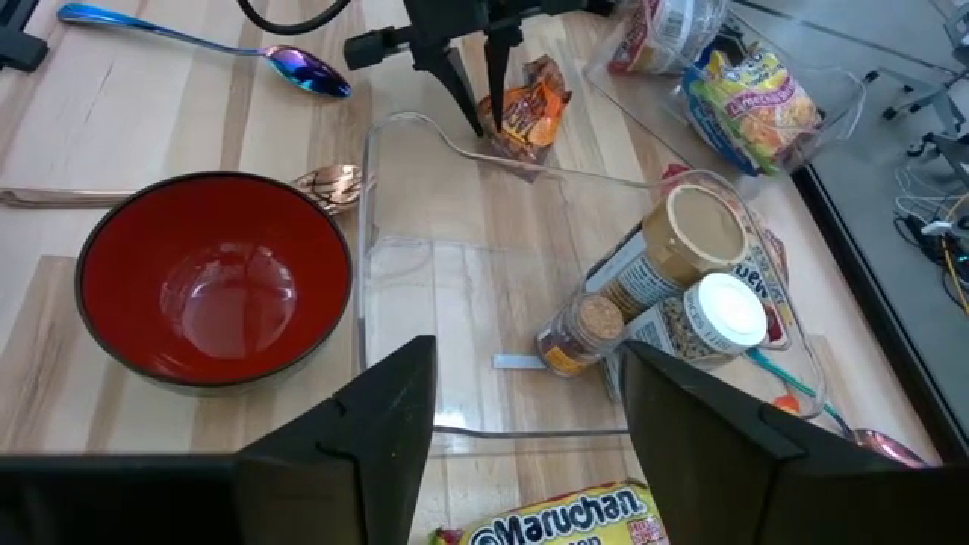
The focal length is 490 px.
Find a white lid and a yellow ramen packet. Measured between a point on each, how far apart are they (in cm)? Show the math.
White lid: pixel (724, 309), depth ~ 26.6 cm
Yellow ramen packet: pixel (600, 515), depth ~ 25.9 cm
Difference in the image plane ~ 12.9 cm
Depth difference = 26.6 - 25.9 = 0.7 cm
Straight-line distance = sqrt(difference in the image plane**2 + depth difference**2) = sqrt(12.9**2 + 0.7**2) = 12.9 cm
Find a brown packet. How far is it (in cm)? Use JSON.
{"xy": [533, 106], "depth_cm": 43.9}
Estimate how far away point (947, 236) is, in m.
2.439
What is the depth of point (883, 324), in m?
0.480
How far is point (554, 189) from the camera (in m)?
0.433
